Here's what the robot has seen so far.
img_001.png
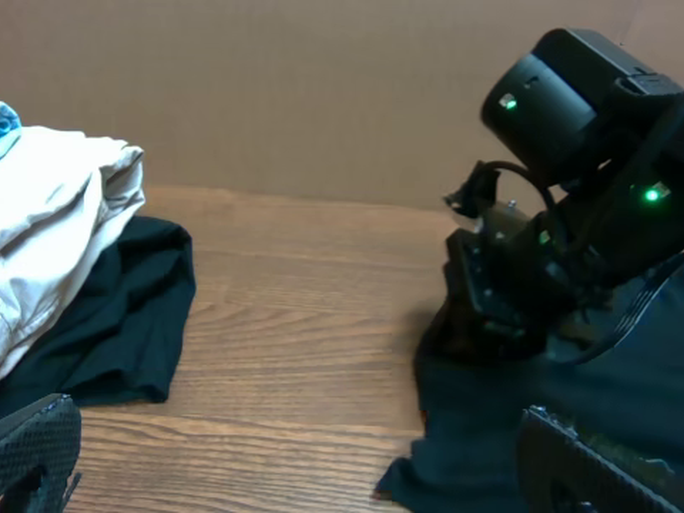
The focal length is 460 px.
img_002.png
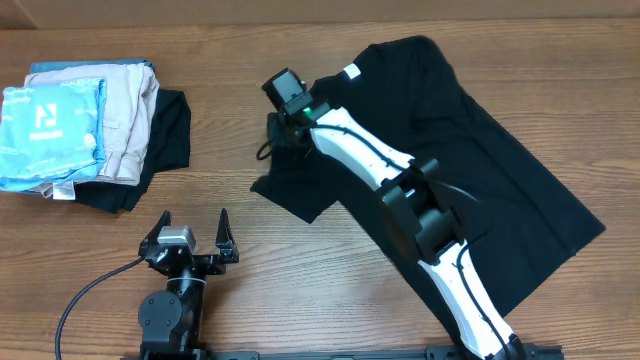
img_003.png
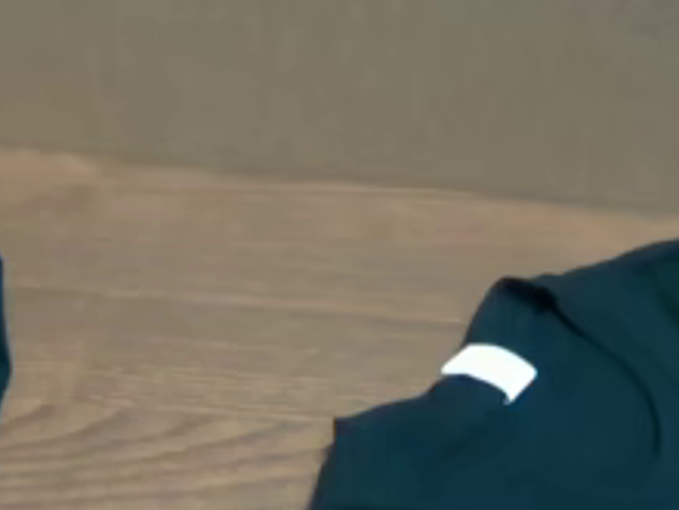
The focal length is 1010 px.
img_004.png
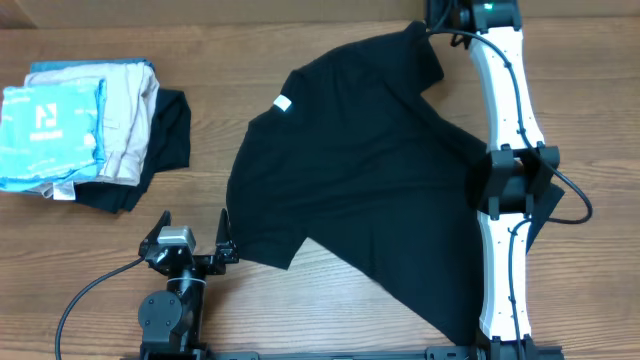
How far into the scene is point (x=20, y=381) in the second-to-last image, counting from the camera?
approximately 15.7 inches
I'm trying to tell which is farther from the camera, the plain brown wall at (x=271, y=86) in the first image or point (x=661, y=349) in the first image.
the plain brown wall at (x=271, y=86) in the first image
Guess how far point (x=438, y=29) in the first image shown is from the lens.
approximately 21.0 inches
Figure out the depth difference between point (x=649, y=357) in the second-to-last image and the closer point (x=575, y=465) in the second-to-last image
approximately 3.1 inches
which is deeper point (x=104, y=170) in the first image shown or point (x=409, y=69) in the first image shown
point (x=409, y=69) in the first image shown
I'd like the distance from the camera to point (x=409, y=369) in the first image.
approximately 14.2 inches
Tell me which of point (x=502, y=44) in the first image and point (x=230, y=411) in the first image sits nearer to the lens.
point (x=230, y=411) in the first image
